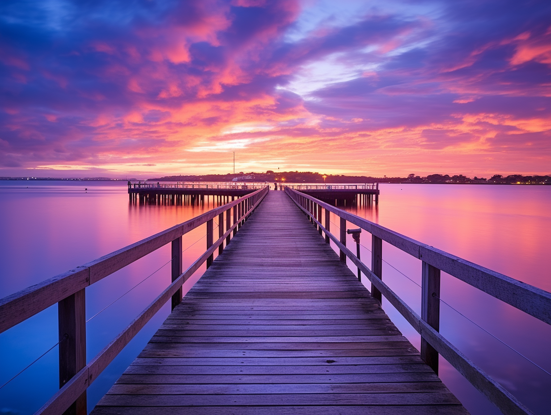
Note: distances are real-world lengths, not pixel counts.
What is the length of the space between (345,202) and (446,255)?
50222 mm

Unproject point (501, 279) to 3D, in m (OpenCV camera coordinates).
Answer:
(1.13, 0.36, 1.67)

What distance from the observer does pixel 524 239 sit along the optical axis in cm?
2427

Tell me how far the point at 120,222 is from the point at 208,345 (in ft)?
102

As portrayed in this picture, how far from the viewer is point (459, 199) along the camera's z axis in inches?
2886

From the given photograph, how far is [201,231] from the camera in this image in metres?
25.6

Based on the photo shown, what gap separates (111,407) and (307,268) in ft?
13.1

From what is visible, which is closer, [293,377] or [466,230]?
[293,377]

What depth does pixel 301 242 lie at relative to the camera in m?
8.50

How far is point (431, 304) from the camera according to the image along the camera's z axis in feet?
7.99

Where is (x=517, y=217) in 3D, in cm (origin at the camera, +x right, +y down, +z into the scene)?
(2775, 115, 3838)

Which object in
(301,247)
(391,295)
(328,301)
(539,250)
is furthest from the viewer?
(539,250)

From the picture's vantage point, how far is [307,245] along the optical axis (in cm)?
807

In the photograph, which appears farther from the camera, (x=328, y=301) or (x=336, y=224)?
(x=336, y=224)

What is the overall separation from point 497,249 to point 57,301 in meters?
24.2

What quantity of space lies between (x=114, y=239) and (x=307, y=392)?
920 inches

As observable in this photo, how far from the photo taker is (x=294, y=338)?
3.06 meters

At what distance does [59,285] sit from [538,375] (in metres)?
9.66

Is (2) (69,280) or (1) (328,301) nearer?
(2) (69,280)

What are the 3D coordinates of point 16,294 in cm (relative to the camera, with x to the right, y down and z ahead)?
(-111, 37, 143)

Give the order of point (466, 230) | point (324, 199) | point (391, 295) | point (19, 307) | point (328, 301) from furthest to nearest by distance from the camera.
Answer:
point (324, 199) > point (466, 230) > point (328, 301) > point (391, 295) > point (19, 307)

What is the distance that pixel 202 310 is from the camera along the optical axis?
378cm

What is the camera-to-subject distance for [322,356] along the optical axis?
2.72 meters
